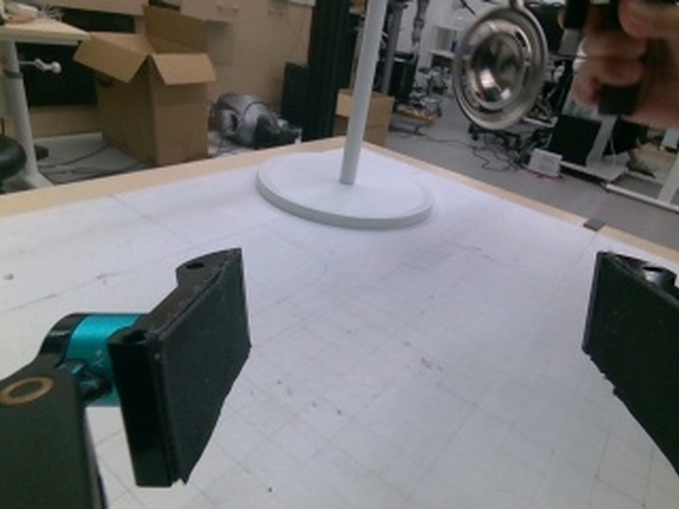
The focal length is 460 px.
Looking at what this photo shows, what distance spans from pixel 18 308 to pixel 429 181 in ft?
1.592

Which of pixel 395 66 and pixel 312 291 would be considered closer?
pixel 312 291

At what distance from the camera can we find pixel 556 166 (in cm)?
306.5

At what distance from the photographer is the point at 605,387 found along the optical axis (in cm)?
29.9

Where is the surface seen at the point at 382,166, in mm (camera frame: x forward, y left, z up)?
(635, -61, 122)

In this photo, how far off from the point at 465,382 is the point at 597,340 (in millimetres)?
204

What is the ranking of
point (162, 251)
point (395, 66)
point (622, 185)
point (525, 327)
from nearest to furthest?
1. point (525, 327)
2. point (162, 251)
3. point (622, 185)
4. point (395, 66)

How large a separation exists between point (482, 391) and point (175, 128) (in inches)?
87.13

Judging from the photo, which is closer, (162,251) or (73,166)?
(162,251)

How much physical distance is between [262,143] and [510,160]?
6.101ft

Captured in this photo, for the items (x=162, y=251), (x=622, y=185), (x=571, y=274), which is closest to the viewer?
(x=162, y=251)

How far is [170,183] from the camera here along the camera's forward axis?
1.642ft

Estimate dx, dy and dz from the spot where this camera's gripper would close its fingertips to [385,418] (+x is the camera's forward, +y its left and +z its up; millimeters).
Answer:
(141, -8, -84)

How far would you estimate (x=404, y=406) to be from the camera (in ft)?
0.865

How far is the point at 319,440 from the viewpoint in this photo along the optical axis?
0.237 meters

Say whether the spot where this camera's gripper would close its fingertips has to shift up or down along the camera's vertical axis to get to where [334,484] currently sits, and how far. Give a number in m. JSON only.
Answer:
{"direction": "down", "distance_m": 0.100}

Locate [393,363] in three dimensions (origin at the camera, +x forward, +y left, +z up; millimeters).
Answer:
(295, -35, -70)

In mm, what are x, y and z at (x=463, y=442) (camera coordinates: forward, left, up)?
(246, -68, -102)

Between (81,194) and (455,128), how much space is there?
3.911 meters

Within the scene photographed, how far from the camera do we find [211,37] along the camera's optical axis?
276.2 cm

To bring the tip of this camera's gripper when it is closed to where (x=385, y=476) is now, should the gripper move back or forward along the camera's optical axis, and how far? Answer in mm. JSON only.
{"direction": "forward", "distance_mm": 110}

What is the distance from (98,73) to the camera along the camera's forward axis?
228.5 cm

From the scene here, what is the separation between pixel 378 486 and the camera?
217 millimetres

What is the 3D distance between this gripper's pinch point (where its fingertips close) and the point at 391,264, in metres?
0.299

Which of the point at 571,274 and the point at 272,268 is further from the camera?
the point at 571,274

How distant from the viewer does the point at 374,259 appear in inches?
16.28

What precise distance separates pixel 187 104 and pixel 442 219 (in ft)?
6.509
